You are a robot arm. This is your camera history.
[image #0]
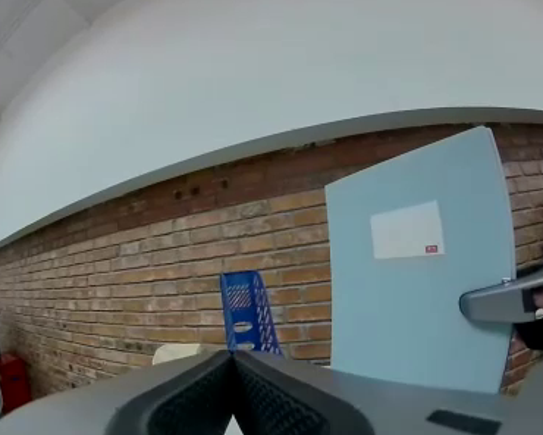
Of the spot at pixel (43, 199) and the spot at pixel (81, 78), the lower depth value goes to the spot at pixel (43, 199).
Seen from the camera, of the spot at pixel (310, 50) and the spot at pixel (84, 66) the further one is the spot at pixel (84, 66).
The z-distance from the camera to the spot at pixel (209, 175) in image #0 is 31.0 inches.
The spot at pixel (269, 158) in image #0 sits 29.9 inches from the camera.
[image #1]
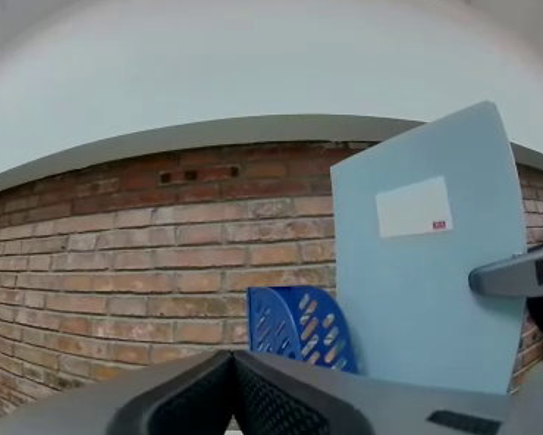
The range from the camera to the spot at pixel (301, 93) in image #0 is 25.0 inches.
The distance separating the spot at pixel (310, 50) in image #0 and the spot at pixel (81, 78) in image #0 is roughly 50.9 inches.
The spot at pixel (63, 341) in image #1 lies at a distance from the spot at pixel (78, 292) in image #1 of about 5.9 inches.
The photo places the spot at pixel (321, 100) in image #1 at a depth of 20.0 inches.
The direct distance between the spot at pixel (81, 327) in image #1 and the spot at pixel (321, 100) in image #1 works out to 33.1 inches.
